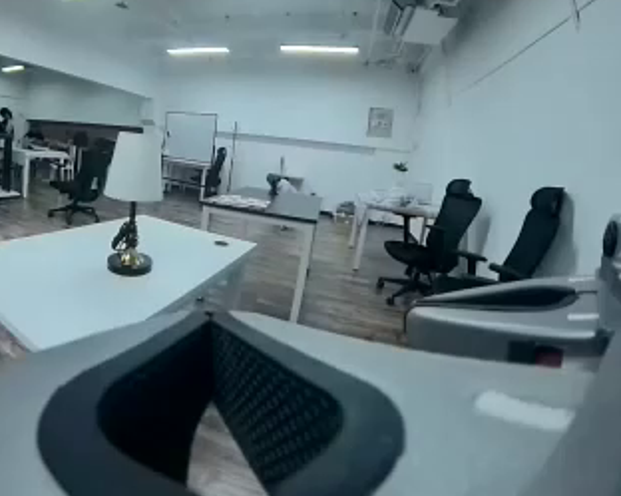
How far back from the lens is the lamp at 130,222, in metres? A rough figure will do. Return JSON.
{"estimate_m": 0.69}
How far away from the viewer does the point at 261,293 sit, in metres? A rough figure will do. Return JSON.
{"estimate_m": 2.42}
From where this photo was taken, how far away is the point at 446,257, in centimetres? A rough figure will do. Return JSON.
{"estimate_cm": 266}
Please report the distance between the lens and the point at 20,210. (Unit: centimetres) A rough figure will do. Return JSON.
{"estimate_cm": 254}
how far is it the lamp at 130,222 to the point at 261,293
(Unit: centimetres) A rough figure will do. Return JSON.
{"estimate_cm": 177}
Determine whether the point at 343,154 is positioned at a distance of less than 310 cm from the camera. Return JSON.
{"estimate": false}
